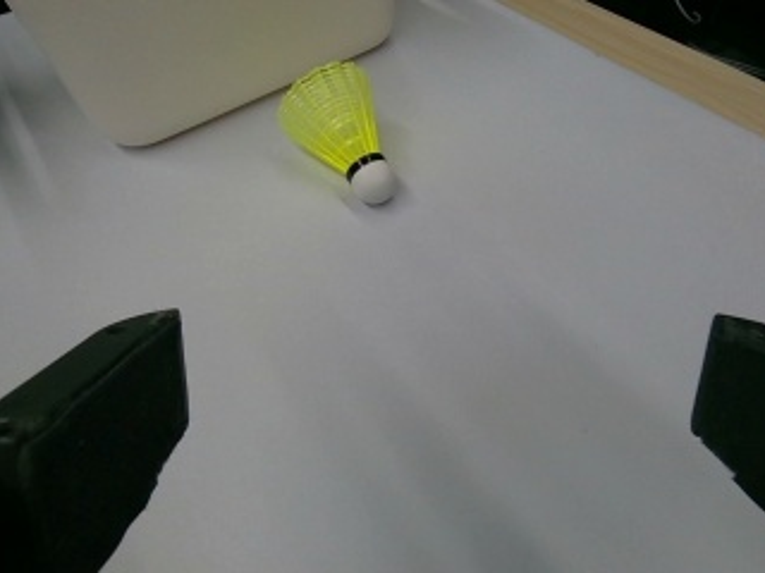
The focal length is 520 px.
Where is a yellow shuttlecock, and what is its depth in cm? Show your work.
Pixel: (326, 111)
Endpoints: (302, 147), (376, 127)
Span in the image = sqrt((376 - 302)^2 + (147 - 127)^2) = 77 px
Physical span: about 4.8 cm
Distance from the camera = focal length * physical span / span in the image = 520 * 4.8 / 77 = 32.4 cm
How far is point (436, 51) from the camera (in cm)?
41.6
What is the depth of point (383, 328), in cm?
26.4
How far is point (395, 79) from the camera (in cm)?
39.5
